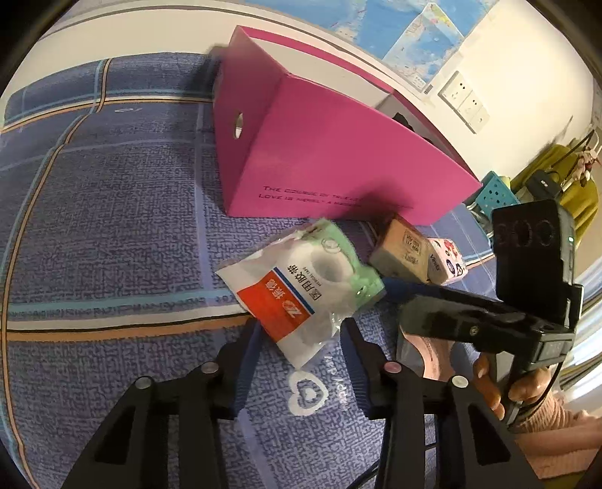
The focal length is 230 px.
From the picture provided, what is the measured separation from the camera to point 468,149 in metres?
0.524

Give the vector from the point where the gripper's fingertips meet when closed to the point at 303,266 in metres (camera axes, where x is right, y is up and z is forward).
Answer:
(0.002, 0.033, 0.017)

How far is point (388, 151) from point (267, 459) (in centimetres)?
20.0

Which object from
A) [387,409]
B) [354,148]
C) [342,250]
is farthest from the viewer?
[342,250]

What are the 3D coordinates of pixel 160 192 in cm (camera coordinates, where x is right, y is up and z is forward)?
(-10.2, 5.2, 14.1)

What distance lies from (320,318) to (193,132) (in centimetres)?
21.0

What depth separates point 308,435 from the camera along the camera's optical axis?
103mm

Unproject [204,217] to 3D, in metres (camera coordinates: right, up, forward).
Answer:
(-0.067, 0.031, 0.148)

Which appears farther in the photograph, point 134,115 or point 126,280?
point 134,115

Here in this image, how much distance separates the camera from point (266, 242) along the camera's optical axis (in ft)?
0.527

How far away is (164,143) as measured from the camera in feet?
0.542

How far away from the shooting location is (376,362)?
81mm

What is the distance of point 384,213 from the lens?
22.3 cm

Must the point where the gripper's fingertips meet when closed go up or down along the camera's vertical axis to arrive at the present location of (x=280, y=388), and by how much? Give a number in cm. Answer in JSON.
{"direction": "down", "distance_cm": 3.3}

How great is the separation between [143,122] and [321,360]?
0.275 m

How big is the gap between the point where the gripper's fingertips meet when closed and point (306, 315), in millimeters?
6

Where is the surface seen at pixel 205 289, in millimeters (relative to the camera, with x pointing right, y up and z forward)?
(-55, -15, 124)

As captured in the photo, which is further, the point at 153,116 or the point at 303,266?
the point at 153,116

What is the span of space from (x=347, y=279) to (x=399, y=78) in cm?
43.0

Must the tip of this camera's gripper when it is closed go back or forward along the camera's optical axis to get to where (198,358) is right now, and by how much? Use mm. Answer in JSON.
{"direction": "back", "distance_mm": 27}

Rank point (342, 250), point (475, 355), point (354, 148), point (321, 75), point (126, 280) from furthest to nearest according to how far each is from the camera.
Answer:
point (321, 75), point (475, 355), point (342, 250), point (354, 148), point (126, 280)

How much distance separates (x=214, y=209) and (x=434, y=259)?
22.1cm

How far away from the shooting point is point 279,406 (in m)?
0.107

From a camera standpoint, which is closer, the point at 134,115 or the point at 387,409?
the point at 387,409

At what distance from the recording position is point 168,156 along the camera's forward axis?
6.29 inches

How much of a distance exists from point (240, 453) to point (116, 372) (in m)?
0.075

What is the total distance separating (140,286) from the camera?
0.107 meters
